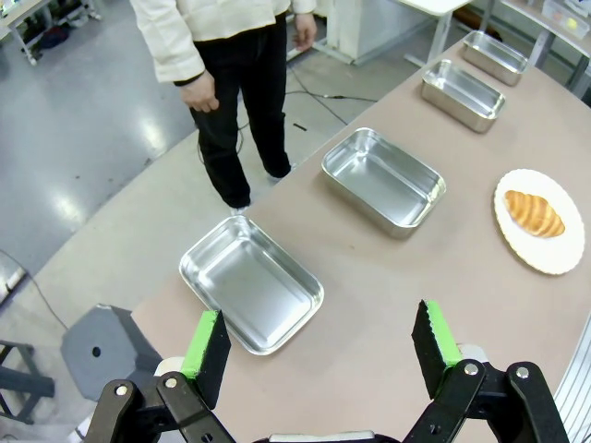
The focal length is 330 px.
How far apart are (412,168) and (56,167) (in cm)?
215.7

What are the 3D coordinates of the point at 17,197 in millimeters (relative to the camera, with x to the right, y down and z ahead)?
(-1853, -190, 1673)

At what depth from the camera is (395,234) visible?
502mm

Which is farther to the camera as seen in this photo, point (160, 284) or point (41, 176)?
point (41, 176)

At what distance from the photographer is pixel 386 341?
1.445ft

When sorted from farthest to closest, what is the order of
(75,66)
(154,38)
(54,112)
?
(75,66)
(54,112)
(154,38)

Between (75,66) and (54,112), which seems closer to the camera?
(54,112)

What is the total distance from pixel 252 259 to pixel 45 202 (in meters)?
1.867

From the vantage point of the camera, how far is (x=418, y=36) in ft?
7.443

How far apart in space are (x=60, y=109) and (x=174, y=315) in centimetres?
251.9

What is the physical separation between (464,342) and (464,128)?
17.39 inches

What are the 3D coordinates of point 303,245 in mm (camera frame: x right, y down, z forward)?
(12, 28, 513)

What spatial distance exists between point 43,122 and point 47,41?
1570mm

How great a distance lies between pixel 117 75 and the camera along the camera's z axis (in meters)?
2.174

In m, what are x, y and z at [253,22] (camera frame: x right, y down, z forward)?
(-0.104, -0.507, 0.722)

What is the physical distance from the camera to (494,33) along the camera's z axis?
221.3cm

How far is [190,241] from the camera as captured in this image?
4.953ft

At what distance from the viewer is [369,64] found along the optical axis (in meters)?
2.058

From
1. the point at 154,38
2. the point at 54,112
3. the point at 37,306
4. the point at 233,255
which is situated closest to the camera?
the point at 233,255

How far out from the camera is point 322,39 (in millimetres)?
2239

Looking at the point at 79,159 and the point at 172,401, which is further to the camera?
the point at 79,159

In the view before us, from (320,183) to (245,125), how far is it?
1392mm

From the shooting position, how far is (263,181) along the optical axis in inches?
64.11
